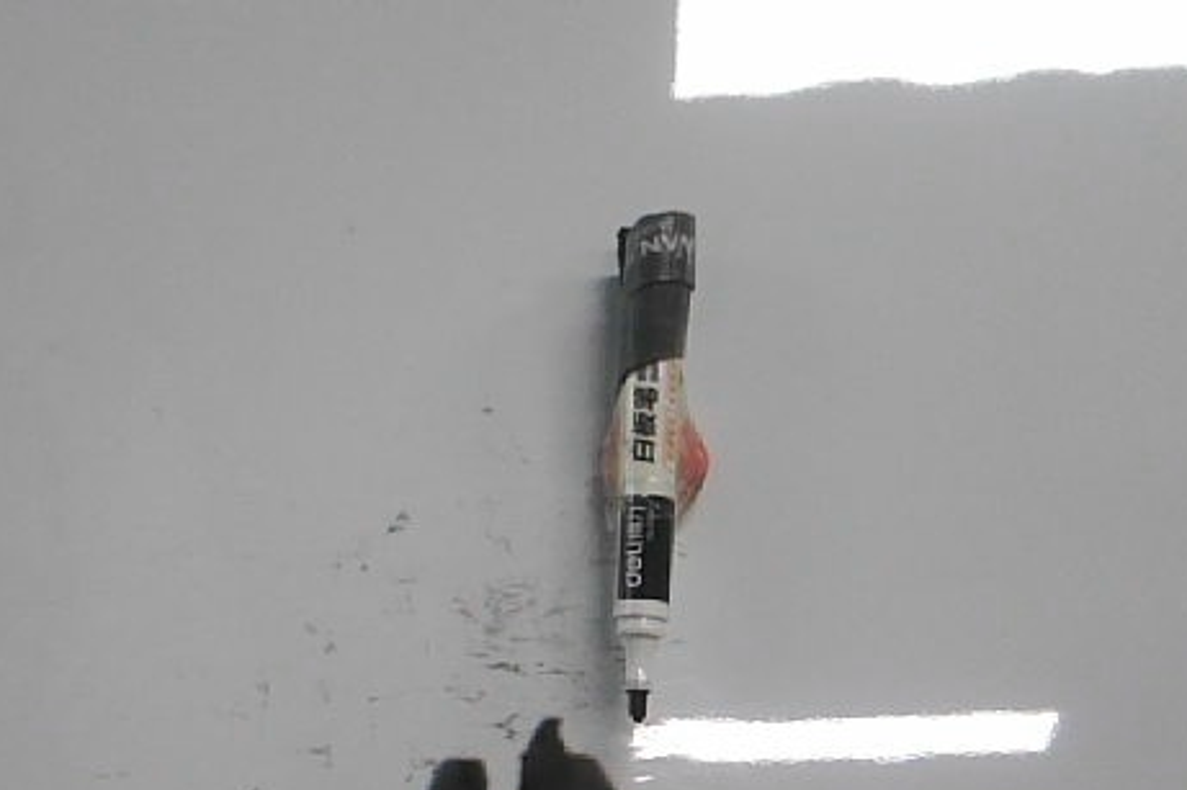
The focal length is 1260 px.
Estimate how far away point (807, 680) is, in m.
0.343
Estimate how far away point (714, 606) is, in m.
0.348
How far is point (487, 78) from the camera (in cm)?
37.7
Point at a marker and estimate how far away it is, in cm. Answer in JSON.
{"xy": [652, 436], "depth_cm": 33.1}
